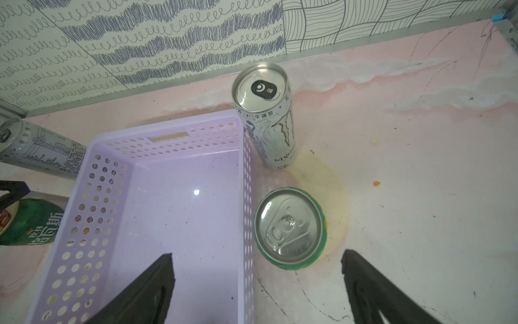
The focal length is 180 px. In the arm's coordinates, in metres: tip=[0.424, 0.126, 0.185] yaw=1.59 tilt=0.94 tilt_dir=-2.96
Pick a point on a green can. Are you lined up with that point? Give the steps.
Green can: pixel (289, 227)
Going straight down, the gripper lands at: (272, 260)
Error right in the picture: about 0.015 m
Error up in the picture: about 0.023 m
Picture right, in the arm's axes = (cos(yaw), sin(yaw)) = (cos(1.59), sin(1.59)) = (-0.019, 1.000)
Picture up, in the arm's axes = (-sin(yaw), cos(yaw)) = (-1.000, -0.019)
Move = error right * picture right + error up * picture up = 0.015 * (-0.019, 1.000) + 0.023 * (-1.000, -0.019) = (-0.023, 0.015) m
Goal = tip + move = (0.424, 0.126) + (-0.023, 0.015) = (0.401, 0.141) m
Length of the move = sqrt((-0.023)^2 + 0.015^2) = 0.027 m
Lined up (within 0.02 m)? 0.027 >= 0.02, so no
